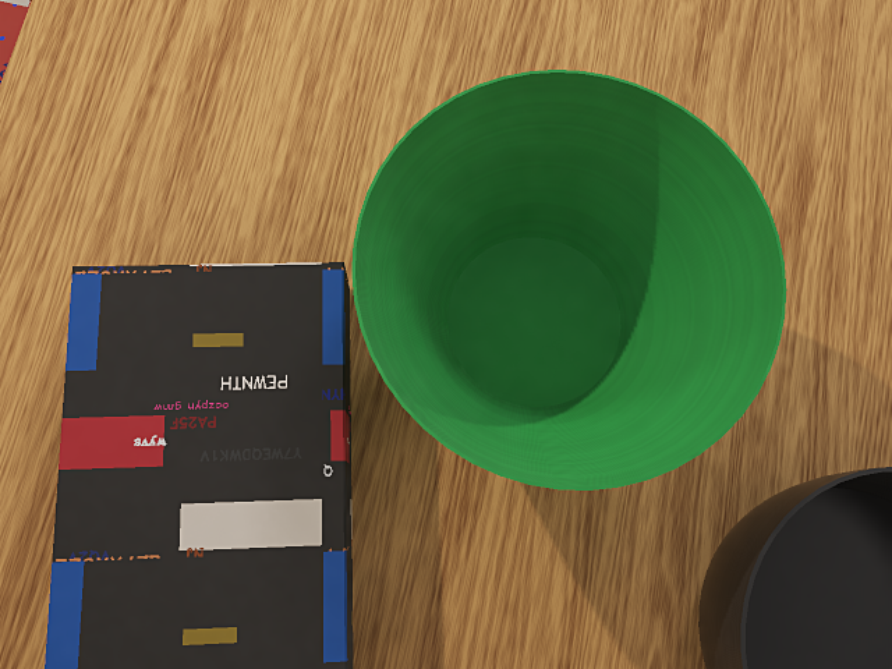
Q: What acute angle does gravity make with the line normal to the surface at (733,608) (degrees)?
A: Approximately 89 deg.
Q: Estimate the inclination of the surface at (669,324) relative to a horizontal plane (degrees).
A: Approximately 63 deg.
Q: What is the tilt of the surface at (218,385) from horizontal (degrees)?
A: Approximately 0 deg.
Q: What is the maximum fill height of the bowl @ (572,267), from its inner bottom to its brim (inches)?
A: Approximately 2.9 in.
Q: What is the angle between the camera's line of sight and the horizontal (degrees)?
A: Approximately 77 deg.
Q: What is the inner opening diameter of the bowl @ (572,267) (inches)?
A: Approximately 5.5 in.
